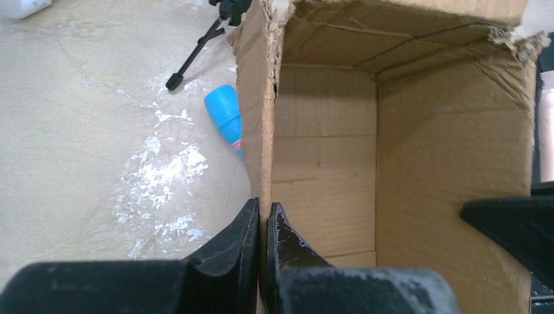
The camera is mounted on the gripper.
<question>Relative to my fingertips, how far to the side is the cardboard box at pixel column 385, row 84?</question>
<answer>0.104m to the right.</answer>
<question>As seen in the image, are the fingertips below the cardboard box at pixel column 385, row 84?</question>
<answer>Yes.</answer>
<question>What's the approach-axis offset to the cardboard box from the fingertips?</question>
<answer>Roughly 0.143m.</answer>
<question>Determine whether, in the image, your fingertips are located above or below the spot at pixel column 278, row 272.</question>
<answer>Above.</answer>
